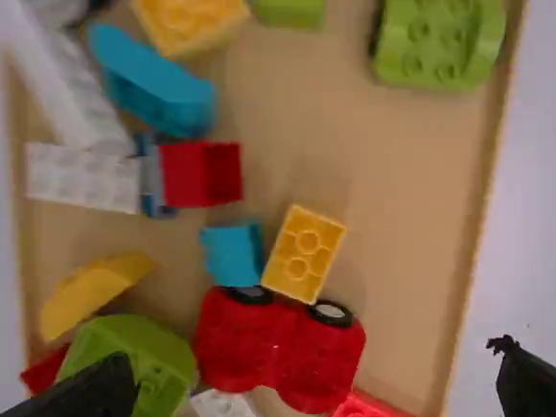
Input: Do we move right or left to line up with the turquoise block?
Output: left
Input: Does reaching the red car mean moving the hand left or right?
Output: left
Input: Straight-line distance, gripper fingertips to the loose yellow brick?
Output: 0.109 metres
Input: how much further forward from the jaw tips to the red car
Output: 0.091 metres
